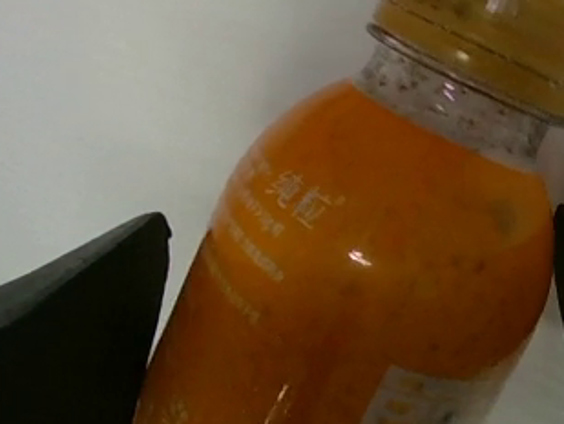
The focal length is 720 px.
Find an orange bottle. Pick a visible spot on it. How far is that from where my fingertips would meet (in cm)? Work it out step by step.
Where the fingertips would meet: pixel (359, 226), depth ≈ 14.9 cm
Orange bottle: pixel (364, 311), depth ≈ 9.9 cm
Forward = object depth − fingertip depth = 9.9 − 14.9 = -5.0 cm
Right of the fingertips ≈ 0.2 cm
Down from the fingertips ≈ 0.5 cm
Straight-line distance = √(forward² + right² + down²) = √((-5.0)² + 0.2² + 0.5²) = 5.0 cm
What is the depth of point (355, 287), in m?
0.10
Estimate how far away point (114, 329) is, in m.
0.12
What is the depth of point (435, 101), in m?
0.11
